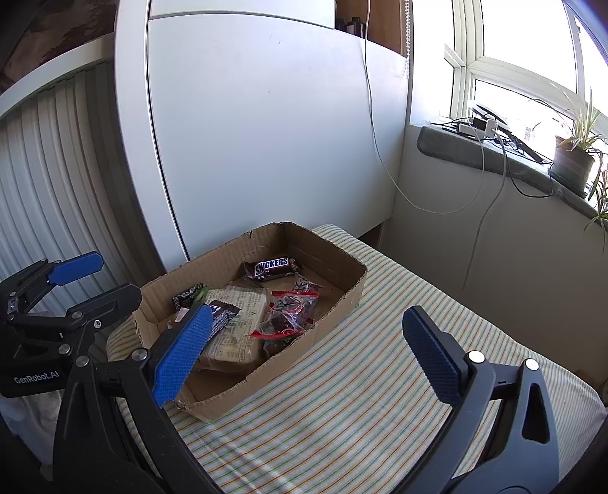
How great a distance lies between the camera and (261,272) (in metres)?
0.325

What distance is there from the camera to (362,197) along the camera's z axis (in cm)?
57.5

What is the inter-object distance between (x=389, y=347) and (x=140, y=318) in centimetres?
29.9

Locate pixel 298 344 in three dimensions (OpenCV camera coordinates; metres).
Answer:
(-0.006, 0.099, 0.205)

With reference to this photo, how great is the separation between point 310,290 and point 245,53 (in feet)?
1.065

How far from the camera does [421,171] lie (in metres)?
0.586

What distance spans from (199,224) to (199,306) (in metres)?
0.245

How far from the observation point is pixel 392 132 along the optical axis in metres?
0.538

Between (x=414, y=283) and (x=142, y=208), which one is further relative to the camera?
(x=414, y=283)

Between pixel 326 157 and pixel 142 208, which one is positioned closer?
pixel 142 208

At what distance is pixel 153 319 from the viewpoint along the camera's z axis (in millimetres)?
248

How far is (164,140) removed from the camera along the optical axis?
227 millimetres

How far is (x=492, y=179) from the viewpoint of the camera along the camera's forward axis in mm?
426

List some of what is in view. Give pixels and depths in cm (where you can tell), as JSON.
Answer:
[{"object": "striped cloth", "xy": [380, 399], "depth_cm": 19.4}, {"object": "large flat packet", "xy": [238, 323], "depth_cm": 22.6}, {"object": "potted plant", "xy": [574, 159]}, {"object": "cardboard box", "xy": [346, 300], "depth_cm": 24.6}, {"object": "red-trimmed clear bag", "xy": [287, 314]}, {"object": "white cabinet panel", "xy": [266, 144], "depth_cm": 33.1}]

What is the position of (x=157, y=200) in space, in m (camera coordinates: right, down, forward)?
(-0.184, -0.049, 0.249)

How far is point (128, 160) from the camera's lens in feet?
0.650

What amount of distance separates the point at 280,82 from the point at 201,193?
0.660 ft

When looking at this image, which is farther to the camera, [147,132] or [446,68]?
[446,68]
